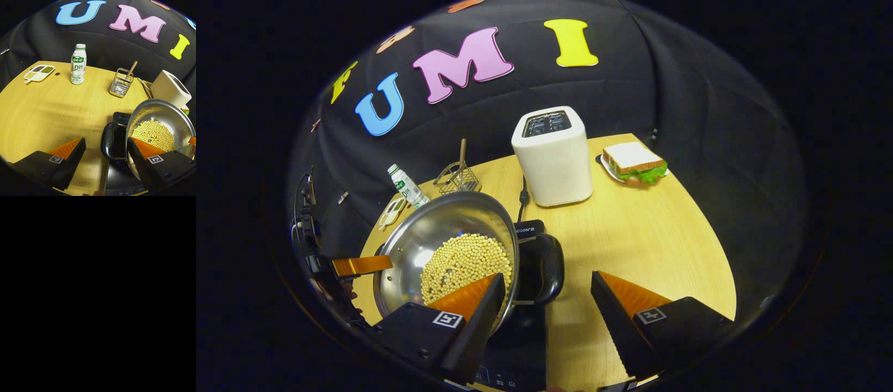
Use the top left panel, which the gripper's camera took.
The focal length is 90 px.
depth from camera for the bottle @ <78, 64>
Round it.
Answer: Somewhere near 31 cm.
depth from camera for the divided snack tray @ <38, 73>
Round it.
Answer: Somewhere near 38 cm.
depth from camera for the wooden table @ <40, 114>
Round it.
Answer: Somewhere near 25 cm.
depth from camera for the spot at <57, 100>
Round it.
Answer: Somewhere near 31 cm.
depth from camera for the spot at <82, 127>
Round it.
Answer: Somewhere near 25 cm.
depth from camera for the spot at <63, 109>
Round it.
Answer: Somewhere near 29 cm.
